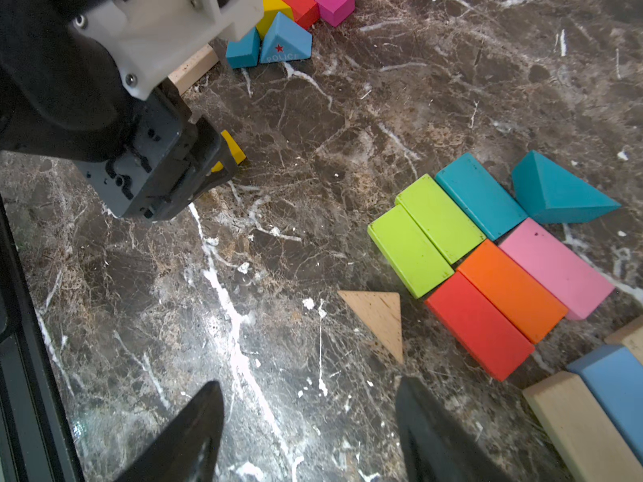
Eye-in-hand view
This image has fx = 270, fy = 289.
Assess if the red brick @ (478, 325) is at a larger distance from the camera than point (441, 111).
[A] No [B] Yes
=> A
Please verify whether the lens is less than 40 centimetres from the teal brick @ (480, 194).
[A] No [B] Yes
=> B
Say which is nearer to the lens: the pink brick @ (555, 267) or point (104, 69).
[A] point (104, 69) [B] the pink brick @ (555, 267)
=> A
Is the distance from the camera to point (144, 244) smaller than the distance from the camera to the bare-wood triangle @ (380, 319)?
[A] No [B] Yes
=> A
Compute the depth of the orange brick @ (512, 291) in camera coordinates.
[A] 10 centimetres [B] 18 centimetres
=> B
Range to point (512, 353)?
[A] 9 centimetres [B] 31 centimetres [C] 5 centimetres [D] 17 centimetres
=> D
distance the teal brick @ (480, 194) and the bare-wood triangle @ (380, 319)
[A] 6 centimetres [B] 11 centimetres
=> B
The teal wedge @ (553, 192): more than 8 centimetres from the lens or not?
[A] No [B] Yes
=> B
